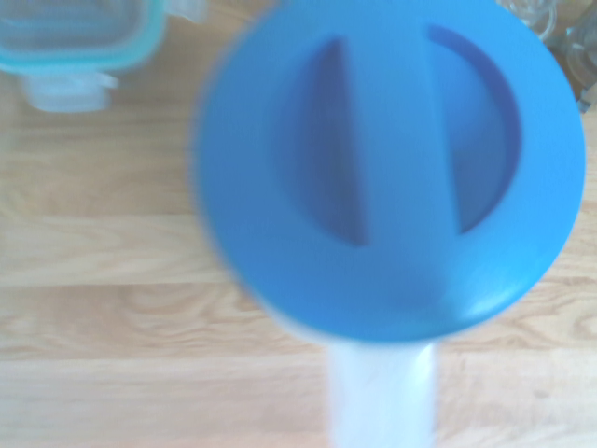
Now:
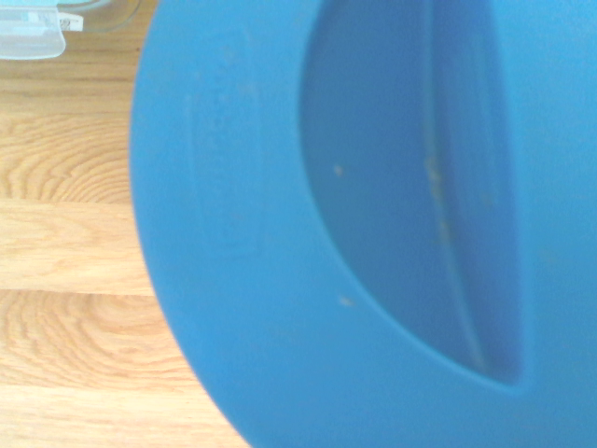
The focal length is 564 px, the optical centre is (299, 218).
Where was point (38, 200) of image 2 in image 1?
[81, 216]
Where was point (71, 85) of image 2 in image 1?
[102, 127]
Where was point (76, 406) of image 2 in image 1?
[118, 372]
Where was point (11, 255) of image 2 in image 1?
[62, 259]
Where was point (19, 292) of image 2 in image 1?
[69, 287]
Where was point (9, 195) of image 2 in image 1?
[56, 213]
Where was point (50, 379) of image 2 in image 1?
[97, 353]
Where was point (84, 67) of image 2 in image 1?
[111, 113]
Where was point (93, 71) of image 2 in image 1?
[119, 115]
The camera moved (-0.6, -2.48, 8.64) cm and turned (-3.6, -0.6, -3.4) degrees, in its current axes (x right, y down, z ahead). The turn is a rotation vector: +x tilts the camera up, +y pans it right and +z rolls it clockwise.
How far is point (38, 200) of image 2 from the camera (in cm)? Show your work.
In image 1: (81, 216)
Lens distortion: small
Corrected for the turn = (81, 216) rotated by (3.6, 0.6, 3.4) degrees = (89, 168)
Parallax in x = 89 - 38 = 51 px
Pixels from centre = 89 - 299 = -210 px
Depth = (focal length * move right - pixels from centre * move ahead) / parallax = (564 * (-0.6) - (-210) * 8.64) / 51 = (-338.4 - (-1814.4)) / 51 = 1476 / 51 = 28.9 cm
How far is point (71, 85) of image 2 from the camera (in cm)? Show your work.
In image 1: (102, 127)
Lens distortion: small
Corrected for the turn = (102, 127) rotated by (3.6, 0.6, 3.4) degrees = (113, 79)
Parallax in x = 113 - 71 = 42 px
Pixels from centre = 113 - 299 = -186 px
Depth = (focal length * move right - pixels from centre * move ahead) / parallax = (564 * (-0.6) - (-186) * 8.64) / 42 = (-338.4 - (-1607.04)) / 42 = 1268.64 / 42 = 30.2 cm
